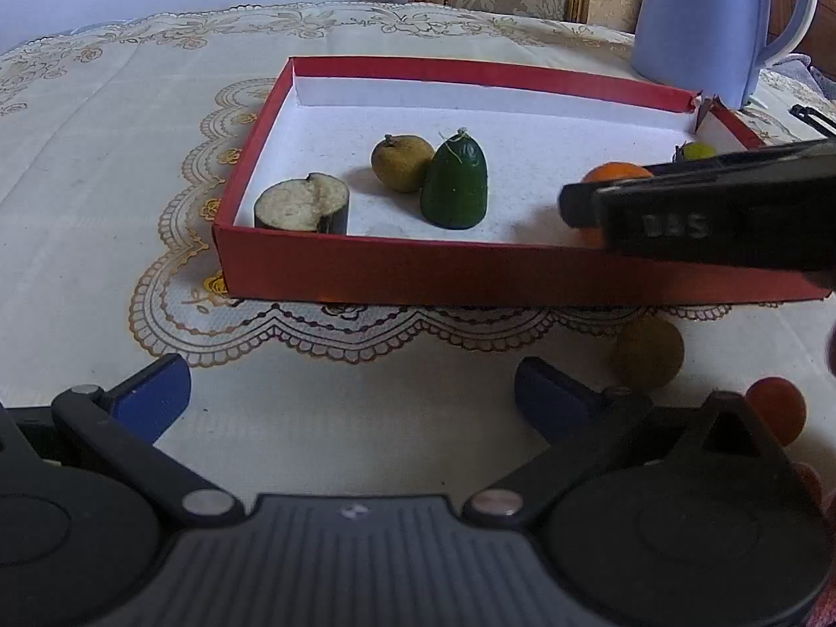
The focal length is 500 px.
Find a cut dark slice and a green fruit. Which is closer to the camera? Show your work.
Cut dark slice: pixel (313, 204), depth: about 16.9 cm
Green fruit: pixel (453, 201), depth: about 20.5 cm
Comparison: 16.9 < 20.5
Answer: cut dark slice
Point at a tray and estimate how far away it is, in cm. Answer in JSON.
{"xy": [545, 126], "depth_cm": 29.6}
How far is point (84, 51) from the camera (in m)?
0.46
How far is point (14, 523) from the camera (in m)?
0.05
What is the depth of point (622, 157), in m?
0.27
